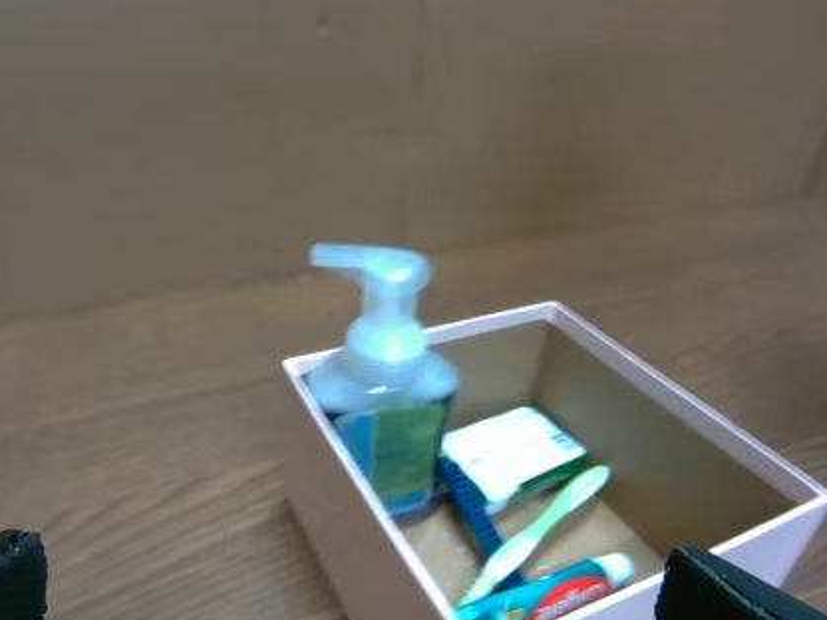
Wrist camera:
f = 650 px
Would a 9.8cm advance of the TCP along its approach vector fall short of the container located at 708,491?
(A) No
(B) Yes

(B)

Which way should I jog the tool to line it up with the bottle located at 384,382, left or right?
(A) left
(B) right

(B)

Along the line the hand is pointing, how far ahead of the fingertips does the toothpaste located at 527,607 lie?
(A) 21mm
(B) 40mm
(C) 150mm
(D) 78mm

(C)

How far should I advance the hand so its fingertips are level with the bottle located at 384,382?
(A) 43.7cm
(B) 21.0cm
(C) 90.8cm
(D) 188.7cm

(B)

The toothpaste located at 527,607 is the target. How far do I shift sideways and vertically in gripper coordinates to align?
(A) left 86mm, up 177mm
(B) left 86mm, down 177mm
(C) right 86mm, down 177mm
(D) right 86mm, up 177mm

(C)

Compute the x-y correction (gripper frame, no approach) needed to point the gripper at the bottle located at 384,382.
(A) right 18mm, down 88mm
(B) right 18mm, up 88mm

(A)

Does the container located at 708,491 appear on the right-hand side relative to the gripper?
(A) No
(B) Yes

(B)

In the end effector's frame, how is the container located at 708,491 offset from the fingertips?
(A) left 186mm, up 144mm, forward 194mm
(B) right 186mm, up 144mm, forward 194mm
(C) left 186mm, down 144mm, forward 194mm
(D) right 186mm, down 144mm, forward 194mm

(D)

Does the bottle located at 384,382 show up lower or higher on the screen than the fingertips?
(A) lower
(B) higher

(B)

